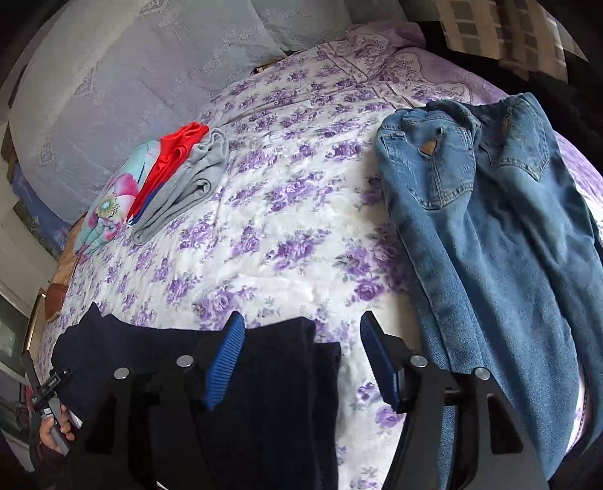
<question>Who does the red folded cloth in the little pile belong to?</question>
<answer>Can't tell from the photo.</answer>
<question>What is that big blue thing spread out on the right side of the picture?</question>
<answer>It's a pair of blue denim jeans.</answer>
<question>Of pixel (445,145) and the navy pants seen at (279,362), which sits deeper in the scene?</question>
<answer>Pixel (445,145)</answer>
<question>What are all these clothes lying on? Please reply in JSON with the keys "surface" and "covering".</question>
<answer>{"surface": "bed", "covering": "white sheet with purple flowers"}</answer>
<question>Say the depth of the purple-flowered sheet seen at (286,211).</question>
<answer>About 0.263 meters</answer>
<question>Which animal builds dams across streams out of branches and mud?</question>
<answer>The beaver.</answer>
